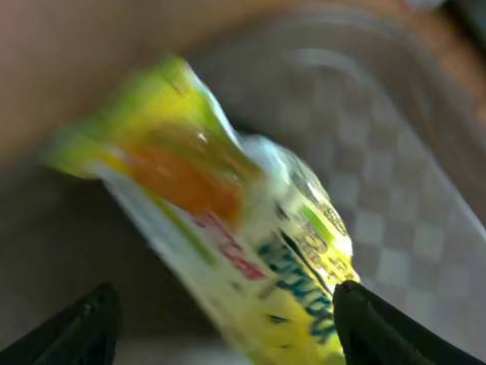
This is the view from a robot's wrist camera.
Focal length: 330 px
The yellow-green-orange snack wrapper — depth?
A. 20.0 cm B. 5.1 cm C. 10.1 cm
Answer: C. 10.1 cm
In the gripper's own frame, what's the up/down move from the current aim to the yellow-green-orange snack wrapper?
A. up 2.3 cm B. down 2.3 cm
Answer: A. up 2.3 cm
